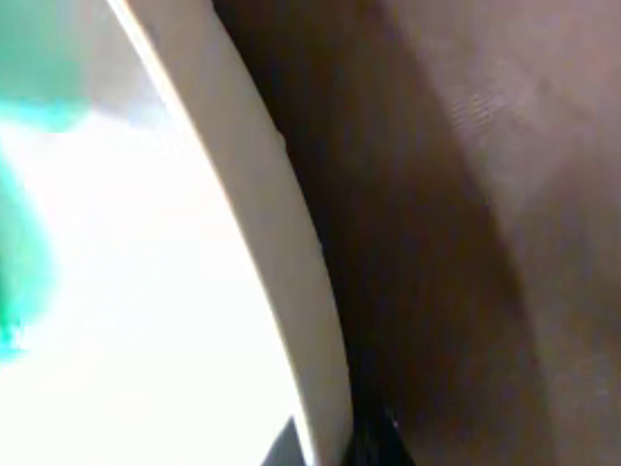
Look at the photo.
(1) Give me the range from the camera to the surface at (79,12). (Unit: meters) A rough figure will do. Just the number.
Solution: 0.09
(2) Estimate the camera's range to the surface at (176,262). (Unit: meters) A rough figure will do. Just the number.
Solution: 0.10
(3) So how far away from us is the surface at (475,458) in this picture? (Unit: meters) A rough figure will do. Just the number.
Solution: 0.09
